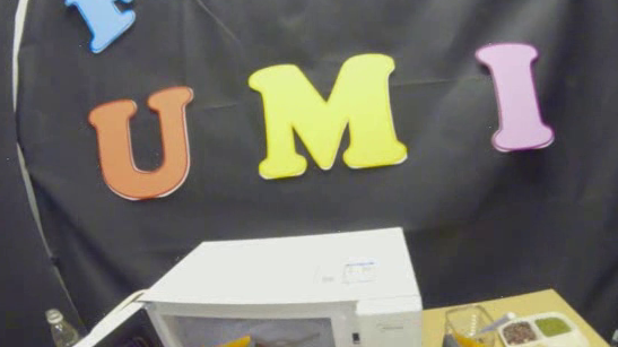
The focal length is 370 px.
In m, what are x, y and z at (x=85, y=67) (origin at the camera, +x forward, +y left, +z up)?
(0.883, 0.667, 0.370)

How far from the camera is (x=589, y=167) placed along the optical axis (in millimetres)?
764

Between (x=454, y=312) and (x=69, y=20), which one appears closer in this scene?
(x=454, y=312)

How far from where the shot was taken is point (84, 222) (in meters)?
0.938

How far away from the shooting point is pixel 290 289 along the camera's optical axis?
0.484 metres

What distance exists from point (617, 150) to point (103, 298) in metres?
1.659

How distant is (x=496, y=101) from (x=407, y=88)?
22.7cm

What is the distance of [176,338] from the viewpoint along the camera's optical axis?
50.5 cm

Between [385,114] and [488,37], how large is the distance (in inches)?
14.35

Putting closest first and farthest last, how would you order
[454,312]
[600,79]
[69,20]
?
[454,312] → [600,79] → [69,20]

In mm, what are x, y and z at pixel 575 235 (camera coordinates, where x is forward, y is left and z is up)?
(785, -731, -179)

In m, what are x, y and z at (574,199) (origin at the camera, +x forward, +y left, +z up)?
(0.778, -0.708, -0.064)

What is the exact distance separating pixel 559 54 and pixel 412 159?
53.1 centimetres

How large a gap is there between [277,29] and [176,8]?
0.299 meters

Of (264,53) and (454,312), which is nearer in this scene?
(454,312)

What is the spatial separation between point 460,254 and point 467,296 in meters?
0.142

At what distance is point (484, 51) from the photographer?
0.785 metres

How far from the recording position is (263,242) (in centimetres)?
70.0

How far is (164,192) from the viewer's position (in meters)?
0.915

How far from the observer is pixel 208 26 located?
33.96 inches

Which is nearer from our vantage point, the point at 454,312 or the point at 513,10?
the point at 454,312

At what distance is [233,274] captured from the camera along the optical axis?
56.0 cm

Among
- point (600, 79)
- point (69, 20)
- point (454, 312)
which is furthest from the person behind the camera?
point (69, 20)
